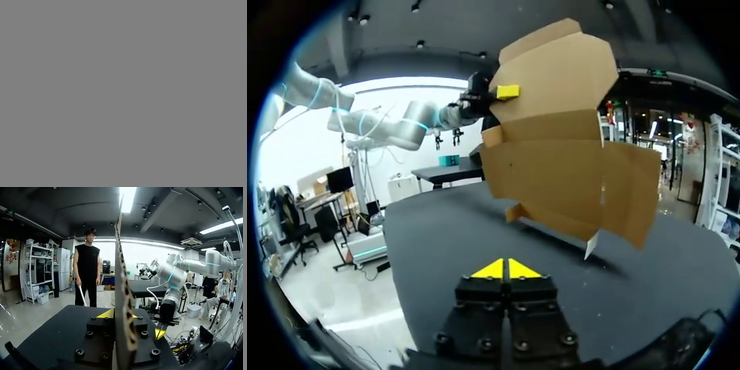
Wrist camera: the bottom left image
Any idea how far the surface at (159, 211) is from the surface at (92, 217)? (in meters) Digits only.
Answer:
2.84
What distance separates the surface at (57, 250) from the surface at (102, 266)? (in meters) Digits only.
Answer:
2.31
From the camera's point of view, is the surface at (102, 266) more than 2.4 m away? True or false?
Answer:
true
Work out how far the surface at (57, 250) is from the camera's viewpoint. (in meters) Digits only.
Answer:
3.15
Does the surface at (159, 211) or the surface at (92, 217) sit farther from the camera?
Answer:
surface at (92, 217)
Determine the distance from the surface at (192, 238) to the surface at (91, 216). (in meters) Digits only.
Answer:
4.72
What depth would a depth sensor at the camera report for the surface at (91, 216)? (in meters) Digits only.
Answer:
3.20
